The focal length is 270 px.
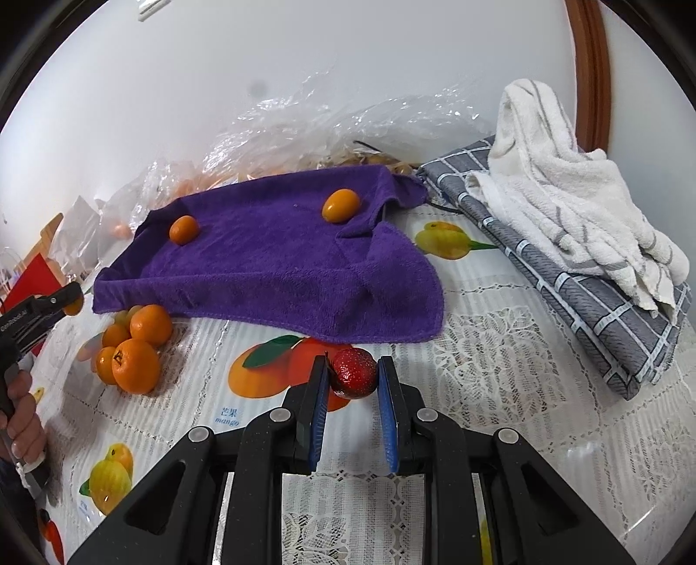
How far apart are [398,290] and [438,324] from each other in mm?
34

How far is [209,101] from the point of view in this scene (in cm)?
33.9

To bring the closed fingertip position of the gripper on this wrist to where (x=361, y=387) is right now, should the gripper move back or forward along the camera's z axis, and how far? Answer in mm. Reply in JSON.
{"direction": "back", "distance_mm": 23}

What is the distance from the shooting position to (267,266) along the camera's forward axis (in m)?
0.229

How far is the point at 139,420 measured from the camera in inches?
5.19

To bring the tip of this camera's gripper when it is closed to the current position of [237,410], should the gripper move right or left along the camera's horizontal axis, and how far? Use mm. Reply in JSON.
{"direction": "left", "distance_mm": 69}

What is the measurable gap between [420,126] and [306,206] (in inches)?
6.89

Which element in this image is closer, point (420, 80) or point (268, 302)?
point (268, 302)

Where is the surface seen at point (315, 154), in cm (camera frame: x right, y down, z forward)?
(-5.1, -19.1, 32.2)

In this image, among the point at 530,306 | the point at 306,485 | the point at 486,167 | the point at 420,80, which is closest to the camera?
the point at 306,485

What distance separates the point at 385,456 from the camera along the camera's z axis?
0.113 meters

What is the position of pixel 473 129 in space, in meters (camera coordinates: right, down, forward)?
(0.154, -0.215, 0.271)

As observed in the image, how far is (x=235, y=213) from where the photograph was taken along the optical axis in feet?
1.075

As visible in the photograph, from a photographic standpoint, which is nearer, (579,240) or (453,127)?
(579,240)

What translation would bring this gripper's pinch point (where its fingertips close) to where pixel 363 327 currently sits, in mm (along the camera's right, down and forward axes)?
(5, -17, 31)

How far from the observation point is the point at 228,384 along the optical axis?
0.498 ft

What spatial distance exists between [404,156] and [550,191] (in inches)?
9.15

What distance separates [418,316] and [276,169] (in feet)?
0.976

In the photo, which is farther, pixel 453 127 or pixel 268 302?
pixel 453 127

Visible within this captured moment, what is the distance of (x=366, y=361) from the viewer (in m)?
0.112

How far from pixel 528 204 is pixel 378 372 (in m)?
0.182

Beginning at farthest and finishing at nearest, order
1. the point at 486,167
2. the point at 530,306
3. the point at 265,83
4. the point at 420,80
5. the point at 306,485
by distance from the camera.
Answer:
the point at 265,83 > the point at 420,80 > the point at 486,167 > the point at 530,306 > the point at 306,485

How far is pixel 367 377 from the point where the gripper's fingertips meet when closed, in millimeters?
23

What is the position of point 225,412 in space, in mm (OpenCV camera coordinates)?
(-77, 70, 138)

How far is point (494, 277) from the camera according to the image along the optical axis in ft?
0.618

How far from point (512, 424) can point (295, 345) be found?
0.138 metres

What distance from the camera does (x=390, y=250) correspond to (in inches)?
6.27
